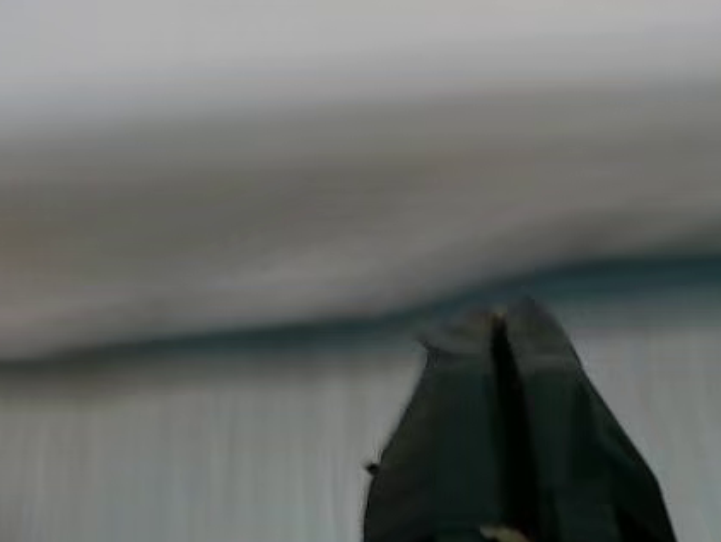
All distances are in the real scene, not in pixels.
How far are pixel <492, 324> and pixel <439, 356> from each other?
approx 1.2 cm
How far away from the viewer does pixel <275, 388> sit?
It's about 79.8 cm away.
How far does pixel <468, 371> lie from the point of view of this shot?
Depth: 7.9 cm.
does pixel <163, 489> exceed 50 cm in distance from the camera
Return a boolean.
True
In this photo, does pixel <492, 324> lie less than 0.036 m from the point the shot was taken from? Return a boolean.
False
